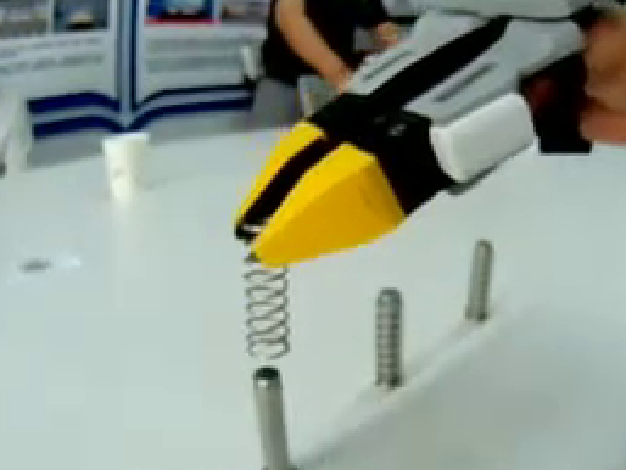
Of the spot at column 505, row 247 and the spot at column 597, row 6, the more distant from the viewpoint is the spot at column 505, row 247.
The distance from the camera to the spot at column 91, row 118 comes out to 2.2 m.
From the lens, the spot at column 166, row 10 is about 2.3 m away.
When the spot at column 215, row 57 and the spot at column 69, row 25 are compared by camera distance, the farther is the spot at column 215, row 57.
